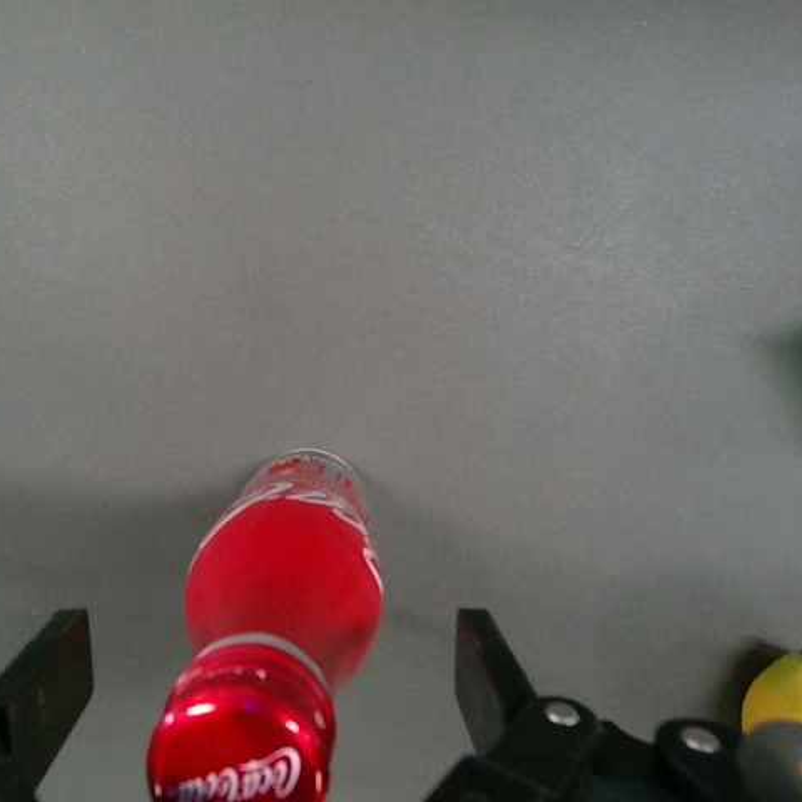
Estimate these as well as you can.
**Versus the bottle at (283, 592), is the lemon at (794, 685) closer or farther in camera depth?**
farther

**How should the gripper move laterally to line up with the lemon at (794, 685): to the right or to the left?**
right

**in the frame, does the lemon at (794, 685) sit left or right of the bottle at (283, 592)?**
right

